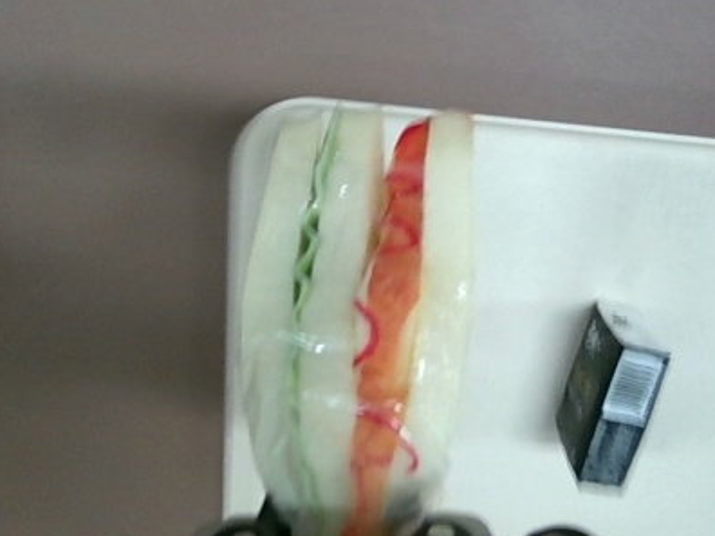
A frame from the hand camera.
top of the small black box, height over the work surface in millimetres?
60 mm

